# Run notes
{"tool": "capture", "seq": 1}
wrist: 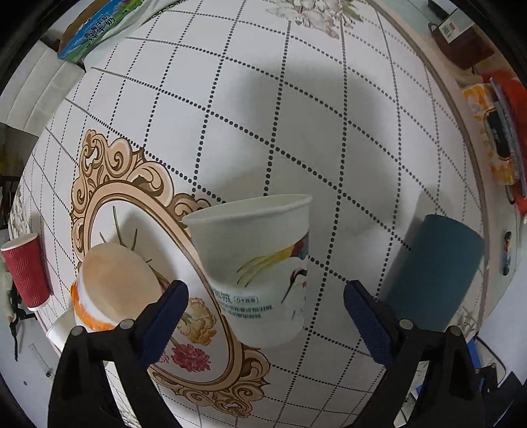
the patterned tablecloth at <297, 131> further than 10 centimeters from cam Yes
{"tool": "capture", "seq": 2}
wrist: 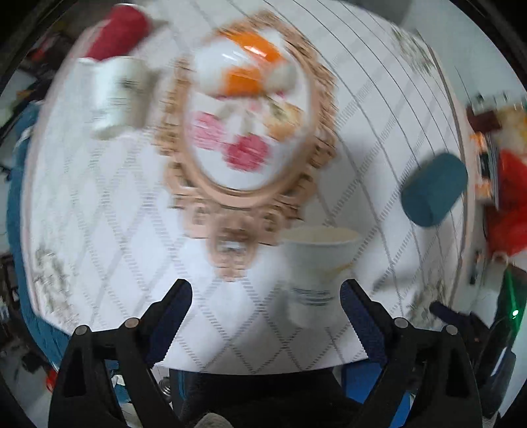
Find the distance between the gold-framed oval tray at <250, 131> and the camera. 26.1 centimeters
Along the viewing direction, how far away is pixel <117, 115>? 18.9 centimeters
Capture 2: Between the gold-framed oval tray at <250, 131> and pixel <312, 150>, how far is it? 9.3 centimeters
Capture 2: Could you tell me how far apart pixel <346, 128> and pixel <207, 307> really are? 35.6 centimeters
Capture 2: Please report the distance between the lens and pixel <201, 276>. 27.9 centimeters
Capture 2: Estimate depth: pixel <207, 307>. 28.6 centimeters
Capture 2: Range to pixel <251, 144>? 26.4 centimeters
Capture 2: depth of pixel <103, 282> 26.4 centimeters
